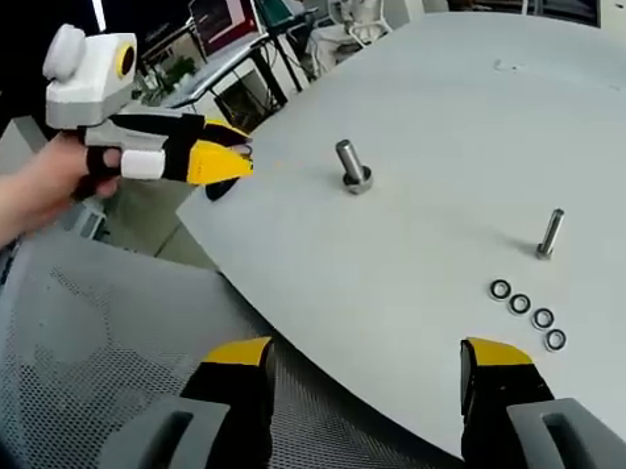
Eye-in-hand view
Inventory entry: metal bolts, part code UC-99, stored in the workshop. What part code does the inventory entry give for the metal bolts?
The part code given for the metal bolts is UC-99.
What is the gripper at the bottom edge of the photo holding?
Nothing, its jaws are empty.
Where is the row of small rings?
The small rings are on the white table, near the thinner upright metal piece.
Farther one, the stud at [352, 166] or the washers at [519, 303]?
The stud.
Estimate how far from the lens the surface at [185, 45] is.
143.9 inches.
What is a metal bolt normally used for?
It is normally used to fasten parts together.
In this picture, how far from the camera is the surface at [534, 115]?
11.0 inches.
